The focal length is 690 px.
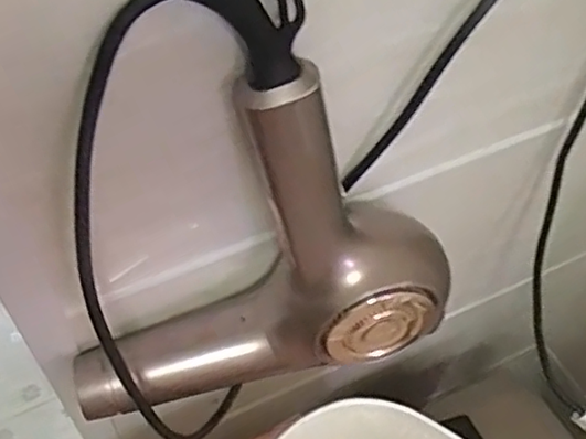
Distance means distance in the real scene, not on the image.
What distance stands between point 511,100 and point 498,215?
0.558 ft

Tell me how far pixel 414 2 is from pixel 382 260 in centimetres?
14.1

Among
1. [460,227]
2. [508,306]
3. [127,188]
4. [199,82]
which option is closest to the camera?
[199,82]

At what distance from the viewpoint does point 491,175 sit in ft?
1.70

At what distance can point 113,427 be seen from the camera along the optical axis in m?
0.55

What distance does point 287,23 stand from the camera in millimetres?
282

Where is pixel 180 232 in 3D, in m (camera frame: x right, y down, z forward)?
(-0.063, 0.007, 0.381)

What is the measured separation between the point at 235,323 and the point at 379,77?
0.573ft

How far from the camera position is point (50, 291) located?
1.228 feet

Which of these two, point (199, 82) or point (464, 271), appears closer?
point (199, 82)

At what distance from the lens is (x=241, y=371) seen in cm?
42.8

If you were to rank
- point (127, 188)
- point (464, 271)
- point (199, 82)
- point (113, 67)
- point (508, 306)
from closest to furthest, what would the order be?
point (113, 67) → point (199, 82) → point (127, 188) → point (464, 271) → point (508, 306)

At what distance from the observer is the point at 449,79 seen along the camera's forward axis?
1.217 ft

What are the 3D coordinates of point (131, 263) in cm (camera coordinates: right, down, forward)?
(-9.1, 2.4, 38.3)

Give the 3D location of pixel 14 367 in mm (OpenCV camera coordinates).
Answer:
(-628, 335, 1532)

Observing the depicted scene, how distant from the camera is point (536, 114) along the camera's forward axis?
475 millimetres

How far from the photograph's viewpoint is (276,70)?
0.29 meters

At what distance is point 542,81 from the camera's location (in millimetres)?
441

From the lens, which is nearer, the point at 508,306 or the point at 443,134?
the point at 443,134

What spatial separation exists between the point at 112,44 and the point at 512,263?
56.0 centimetres

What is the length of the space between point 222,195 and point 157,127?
0.07m

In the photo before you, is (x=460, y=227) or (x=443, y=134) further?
(x=460, y=227)

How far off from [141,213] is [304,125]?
10.2 centimetres
